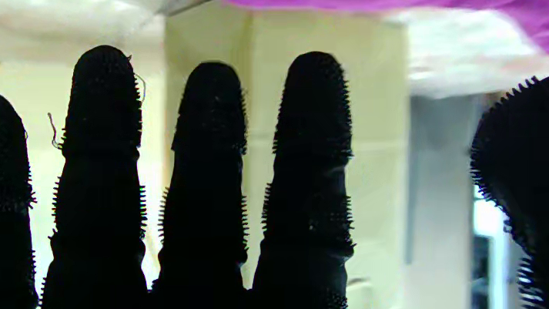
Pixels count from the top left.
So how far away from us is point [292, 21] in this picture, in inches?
About 12.1 inches

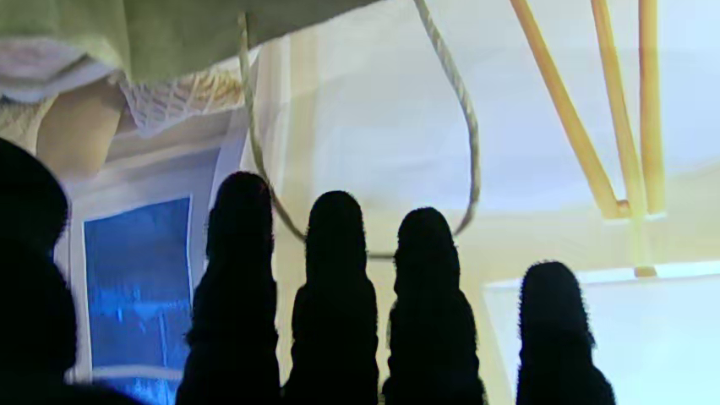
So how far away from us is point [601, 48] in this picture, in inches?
About 15.9 inches

